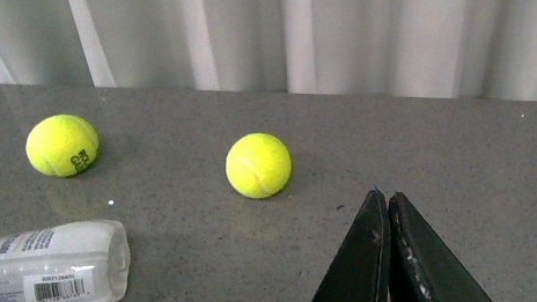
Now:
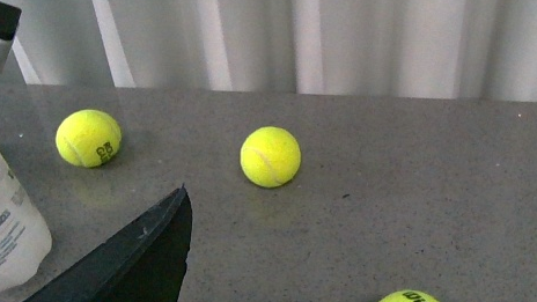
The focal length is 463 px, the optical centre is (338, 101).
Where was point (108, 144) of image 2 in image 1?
[83, 152]
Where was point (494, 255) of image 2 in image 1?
[499, 273]
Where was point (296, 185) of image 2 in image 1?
[287, 195]
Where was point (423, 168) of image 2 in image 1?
[421, 175]
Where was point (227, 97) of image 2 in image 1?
[214, 98]
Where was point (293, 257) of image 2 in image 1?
[282, 277]
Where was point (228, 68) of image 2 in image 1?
[215, 67]
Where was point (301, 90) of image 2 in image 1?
[292, 90]
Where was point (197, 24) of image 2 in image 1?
[181, 21]
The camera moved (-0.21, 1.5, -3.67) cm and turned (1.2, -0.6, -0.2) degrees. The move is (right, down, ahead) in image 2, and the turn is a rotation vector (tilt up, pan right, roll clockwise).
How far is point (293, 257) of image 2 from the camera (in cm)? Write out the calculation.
In image 1: (282, 277)
Lens distortion: small
With the camera's turn undone = (282, 277) rotated by (-1.2, 0.6, 0.2) degrees = (286, 288)
Shift in y = 288 - 257 = 31 px
Pixels from centre = 288 - 101 = 187 px
Depth = (focal length * move down - pixels from centre * move ahead) / shift = (463 * 1.5 - 187 * (-3.67)) / 31 = (694.5 - (-686.29)) / 31 = 1380.79 / 31 = 44.5 cm
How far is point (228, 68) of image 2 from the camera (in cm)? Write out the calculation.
In image 1: (215, 67)
Lens distortion: small
With the camera's turn undone = (215, 67) rotated by (-1.2, 0.6, 0.2) degrees = (220, 76)
Shift in x = 220 - 228 = -8 px, too small to triangulate
Estimated depth ~ 69.3 cm
